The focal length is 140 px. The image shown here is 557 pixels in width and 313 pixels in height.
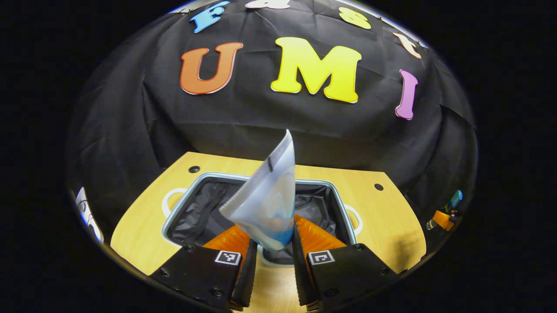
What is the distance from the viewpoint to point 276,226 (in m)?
0.08

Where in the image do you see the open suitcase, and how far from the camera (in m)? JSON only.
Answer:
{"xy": [191, 191], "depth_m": 0.313}

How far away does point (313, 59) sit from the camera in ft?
1.19

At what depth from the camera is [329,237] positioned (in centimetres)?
8.8

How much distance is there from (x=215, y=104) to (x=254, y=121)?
0.619 feet

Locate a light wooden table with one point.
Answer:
(391, 222)

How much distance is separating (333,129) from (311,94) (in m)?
0.17

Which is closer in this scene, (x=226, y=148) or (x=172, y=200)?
(x=172, y=200)

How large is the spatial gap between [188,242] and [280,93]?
0.57m

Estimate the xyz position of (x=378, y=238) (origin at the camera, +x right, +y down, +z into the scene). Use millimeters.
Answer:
(305, 278, 262)

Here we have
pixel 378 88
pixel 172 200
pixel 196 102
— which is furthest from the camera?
pixel 196 102

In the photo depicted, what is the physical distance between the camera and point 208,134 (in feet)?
1.79

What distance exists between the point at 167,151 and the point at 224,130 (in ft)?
1.35

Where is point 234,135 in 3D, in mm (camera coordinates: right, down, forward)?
(-179, -106, 545)

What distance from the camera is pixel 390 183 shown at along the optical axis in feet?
1.63

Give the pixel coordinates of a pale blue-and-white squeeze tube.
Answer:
[266,200]

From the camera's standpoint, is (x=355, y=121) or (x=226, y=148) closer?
(x=355, y=121)

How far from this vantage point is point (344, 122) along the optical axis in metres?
0.48

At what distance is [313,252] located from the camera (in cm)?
6.5

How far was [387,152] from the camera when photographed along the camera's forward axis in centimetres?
52.3
